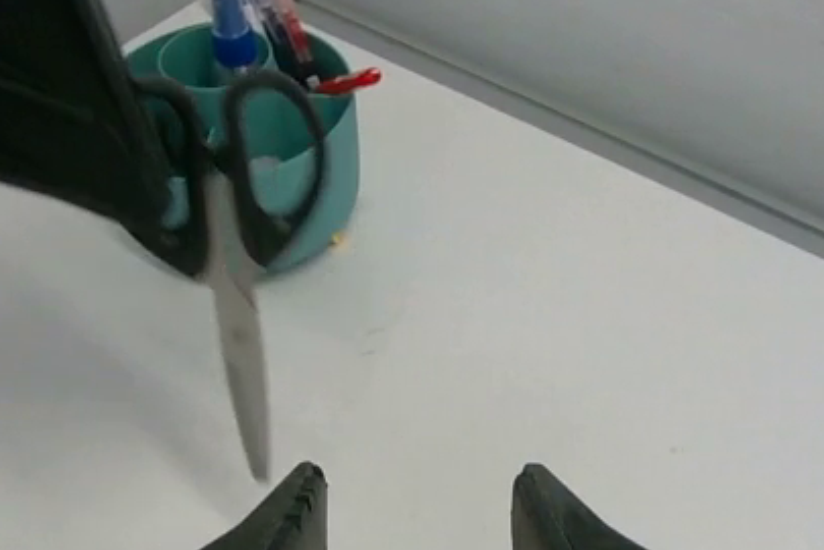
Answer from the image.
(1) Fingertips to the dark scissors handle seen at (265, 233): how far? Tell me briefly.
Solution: Right now, the dark scissors handle seen at (265, 233) is 117 millimetres from the gripper tips.
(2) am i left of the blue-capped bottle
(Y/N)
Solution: N.
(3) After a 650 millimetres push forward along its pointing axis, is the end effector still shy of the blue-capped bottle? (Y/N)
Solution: N.
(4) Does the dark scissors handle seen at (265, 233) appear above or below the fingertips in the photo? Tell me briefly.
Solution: The dark scissors handle seen at (265, 233) appears above the fingertips in the photo.
